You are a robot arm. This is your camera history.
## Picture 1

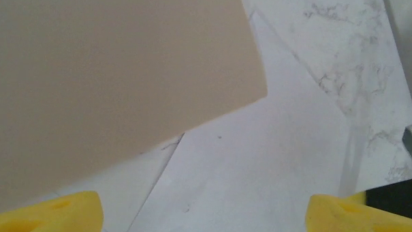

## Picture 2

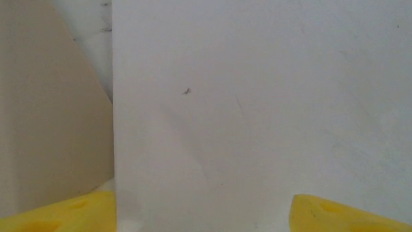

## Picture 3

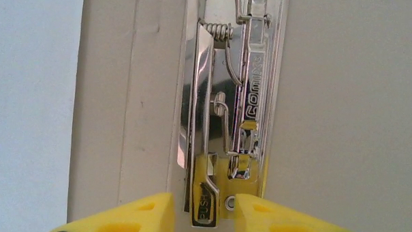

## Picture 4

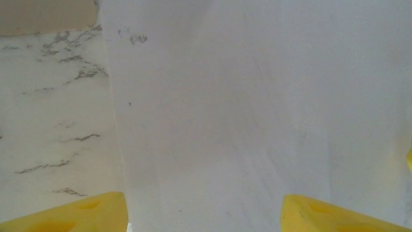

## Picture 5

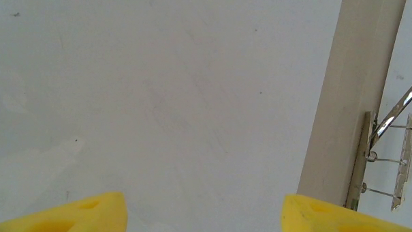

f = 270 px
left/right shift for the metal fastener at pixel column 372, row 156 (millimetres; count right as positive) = 132
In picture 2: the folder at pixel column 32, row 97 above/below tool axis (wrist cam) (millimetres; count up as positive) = 39
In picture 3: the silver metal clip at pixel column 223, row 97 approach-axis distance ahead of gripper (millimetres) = 20
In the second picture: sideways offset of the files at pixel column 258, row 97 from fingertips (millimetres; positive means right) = 22
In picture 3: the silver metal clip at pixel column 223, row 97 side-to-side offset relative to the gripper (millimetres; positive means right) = 6
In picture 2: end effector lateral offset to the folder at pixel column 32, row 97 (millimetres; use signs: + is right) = -54
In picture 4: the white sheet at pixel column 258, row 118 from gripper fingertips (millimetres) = 56
